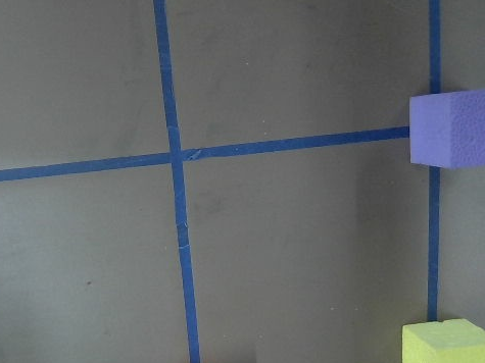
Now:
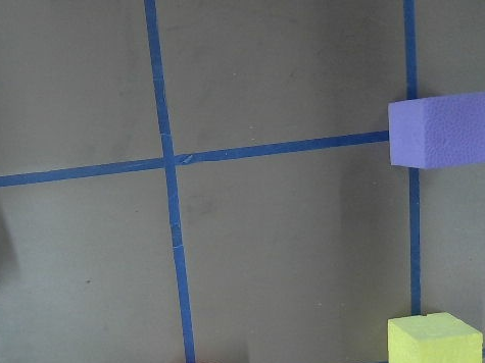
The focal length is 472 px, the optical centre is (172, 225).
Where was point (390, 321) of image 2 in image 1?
[405, 328]
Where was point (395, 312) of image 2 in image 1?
[411, 318]
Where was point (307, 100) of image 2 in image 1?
[324, 93]
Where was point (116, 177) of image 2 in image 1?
[120, 173]
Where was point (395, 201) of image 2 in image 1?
[414, 201]
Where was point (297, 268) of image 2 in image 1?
[309, 271]
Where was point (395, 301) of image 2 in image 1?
[411, 306]
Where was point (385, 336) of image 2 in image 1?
[399, 343]
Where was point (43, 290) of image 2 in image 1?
[41, 291]
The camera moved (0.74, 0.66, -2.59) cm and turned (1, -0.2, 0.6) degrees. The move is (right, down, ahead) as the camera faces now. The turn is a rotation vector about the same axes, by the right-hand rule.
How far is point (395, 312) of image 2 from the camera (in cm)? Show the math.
Match in image 1: (411, 318)
Lens distortion: small
With the camera's turn undone = (411, 318) rotated by (-1, 0.2, -0.6) degrees = (415, 324)
Disparity in x = 415 - 395 = 20 px
Pixels from centre = 415 - 172 = 243 px
Depth = (focal length * move right - pixels from centre * move ahead) / disparity = (472 * 0.74 - 243 * (-2.59)) / 20 = (349.28 - (-629.37)) / 20 = 978.65 / 20 = 48.9 cm
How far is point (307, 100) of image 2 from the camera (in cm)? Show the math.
Match in image 1: (324, 93)
Lens distortion: small
With the camera's turn undone = (324, 93) rotated by (-1, 0.2, -0.6) degrees = (324, 100)
Disparity in x = 324 - 307 = 17 px
Pixels from centre = 324 - 172 = 152 px
Depth = (focal length * move right - pixels from centre * move ahead) / disparity = (472 * 0.74 - 152 * (-2.59)) / 17 = (349.28 - (-393.68)) / 17 = 742.96 / 17 = 43.7 cm
